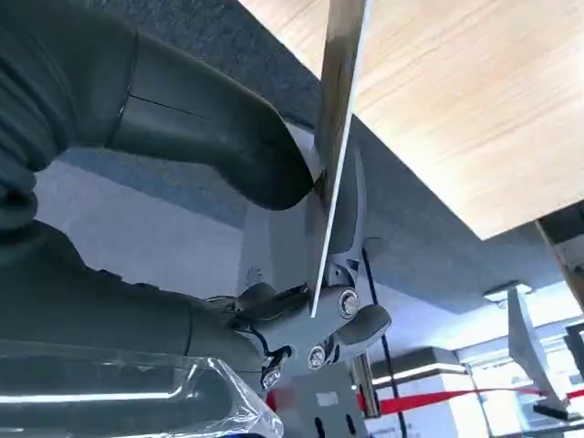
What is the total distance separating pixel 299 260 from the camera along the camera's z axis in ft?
3.799

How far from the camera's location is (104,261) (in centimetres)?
201.4

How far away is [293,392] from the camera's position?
0.914 metres

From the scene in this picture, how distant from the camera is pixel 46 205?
158.8cm

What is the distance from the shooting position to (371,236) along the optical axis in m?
2.130

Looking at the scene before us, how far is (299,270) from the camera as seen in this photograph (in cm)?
113.6
